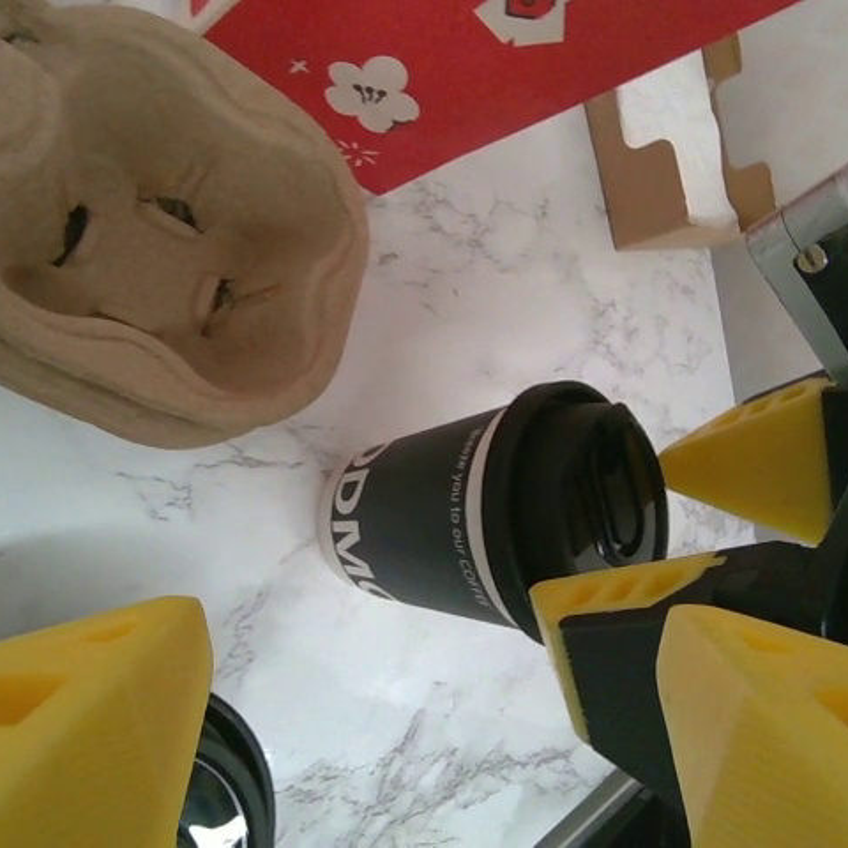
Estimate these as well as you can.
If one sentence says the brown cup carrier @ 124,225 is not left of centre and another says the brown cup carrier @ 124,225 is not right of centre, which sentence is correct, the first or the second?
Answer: the second
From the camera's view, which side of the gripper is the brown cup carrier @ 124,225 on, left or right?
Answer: left
